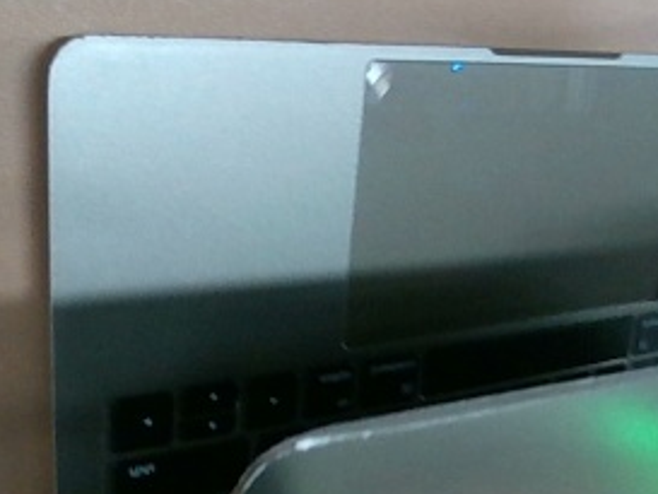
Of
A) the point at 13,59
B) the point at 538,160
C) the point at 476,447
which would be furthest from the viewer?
the point at 538,160

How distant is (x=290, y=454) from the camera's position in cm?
15.0

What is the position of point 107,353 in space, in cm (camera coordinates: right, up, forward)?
(-5.7, -2.8, 24.1)

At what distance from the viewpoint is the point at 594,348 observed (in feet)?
1.098

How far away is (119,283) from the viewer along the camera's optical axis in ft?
0.779

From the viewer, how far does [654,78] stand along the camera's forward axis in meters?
0.310

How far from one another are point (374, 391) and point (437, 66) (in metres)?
0.100

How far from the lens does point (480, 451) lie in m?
0.180

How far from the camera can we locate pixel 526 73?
0.283 meters

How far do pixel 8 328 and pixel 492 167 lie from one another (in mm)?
148

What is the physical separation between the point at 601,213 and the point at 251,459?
0.143m

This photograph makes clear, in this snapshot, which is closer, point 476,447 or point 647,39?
point 476,447

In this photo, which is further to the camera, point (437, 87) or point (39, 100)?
point (437, 87)

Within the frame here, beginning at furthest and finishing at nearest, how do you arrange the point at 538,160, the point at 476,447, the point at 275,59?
the point at 538,160 > the point at 275,59 > the point at 476,447

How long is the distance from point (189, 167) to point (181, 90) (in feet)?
0.064

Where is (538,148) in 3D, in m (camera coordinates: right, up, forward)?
(0.066, 0.031, 0.294)

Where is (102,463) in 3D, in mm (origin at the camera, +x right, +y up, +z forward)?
(-61, -58, 250)

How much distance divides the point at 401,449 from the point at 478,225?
13.7cm

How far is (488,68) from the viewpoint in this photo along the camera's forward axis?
0.276 metres

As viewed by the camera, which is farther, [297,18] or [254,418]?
[254,418]

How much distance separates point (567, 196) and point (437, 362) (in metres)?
0.069

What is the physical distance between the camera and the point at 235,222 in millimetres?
249

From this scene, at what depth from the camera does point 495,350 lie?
0.310 meters
